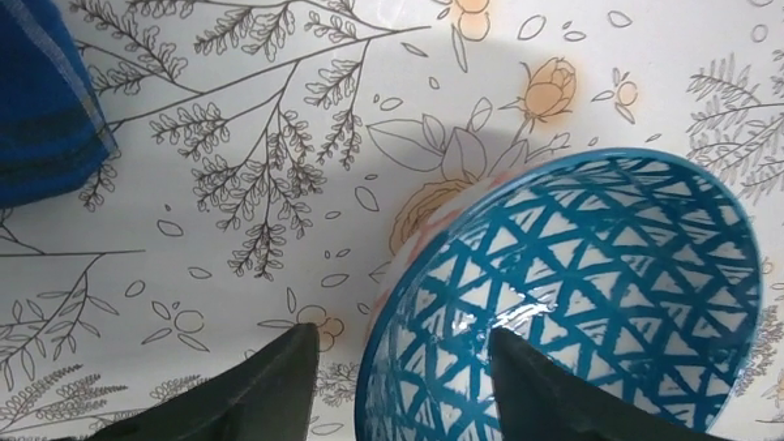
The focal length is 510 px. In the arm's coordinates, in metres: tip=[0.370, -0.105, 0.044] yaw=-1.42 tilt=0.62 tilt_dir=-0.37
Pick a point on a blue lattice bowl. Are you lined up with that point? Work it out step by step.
Blue lattice bowl: at (616, 257)
Spot straight below the gripper: (398, 332)
Gap right in the picture: about 0.073 m
Gap up in the picture: about 0.017 m
Picture right, in the arm's axes = (cos(yaw), sin(yaw)) = (cos(-1.42), sin(-1.42)) = (0.150, -0.989)
Picture up, in the arm's axes = (-sin(yaw), cos(yaw)) = (0.989, 0.150)
Move = gap right * picture right + gap up * picture up = 0.073 * (0.150, -0.989) + 0.017 * (0.989, 0.150) = (0.028, -0.070) m
New position = tip + move = (0.370, -0.105) + (0.028, -0.070) = (0.398, -0.175) m
Distance to move = sqrt(0.028^2 + (-0.070)^2) = 0.075 m
Lined up (within 0.02 m)? 0.075 >= 0.02, so no
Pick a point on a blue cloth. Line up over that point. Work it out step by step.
Blue cloth: at (56, 140)
Spot straight below the gripper: (398, 332)
Gap right in the picture: about -0.078 m
Gap up in the picture: about 0.057 m
Picture right, in the arm's axes = (cos(yaw), sin(yaw)) = (cos(-1.42), sin(-1.42)) = (0.150, -0.989)
Picture up, in the arm's axes = (-sin(yaw), cos(yaw)) = (0.989, 0.150)
Move = gap right * picture right + gap up * picture up = -0.078 * (0.150, -0.989) + 0.057 * (0.989, 0.150) = (0.045, 0.086) m
New position = tip + move = (0.370, -0.105) + (0.045, 0.086) = (0.415, -0.019) m
Distance to move = sqrt(0.045^2 + 0.086^2) = 0.097 m
Lined up to begin with (within 0.02 m)? 0.097 >= 0.02, so no
